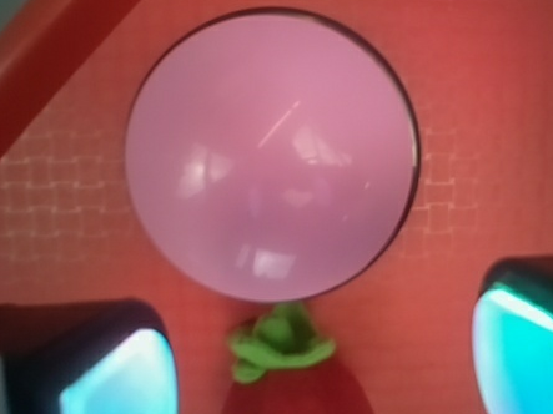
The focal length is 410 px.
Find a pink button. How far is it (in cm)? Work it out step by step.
Location: (271, 147)
Edge pixels: (125, 157), (417, 157)
Span in pixels = 417 - 125 = 292 px
Actual span ≈ 7.2 cm
Distance from the camera = focal length * actual span / span in pixels = 410 * 7.2 / 292 = 10.1 cm
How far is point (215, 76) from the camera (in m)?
0.10
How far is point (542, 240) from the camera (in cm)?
14.1
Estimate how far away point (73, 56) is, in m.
0.12
